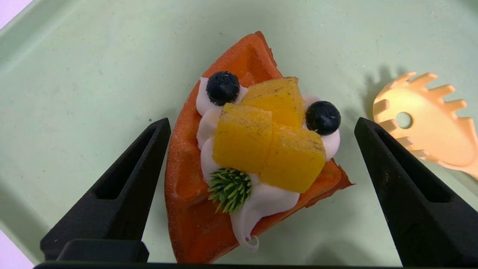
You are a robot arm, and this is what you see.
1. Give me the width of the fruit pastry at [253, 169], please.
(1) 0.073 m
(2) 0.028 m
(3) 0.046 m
(1)
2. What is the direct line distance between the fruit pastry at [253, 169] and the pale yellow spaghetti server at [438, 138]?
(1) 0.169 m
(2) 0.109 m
(2)
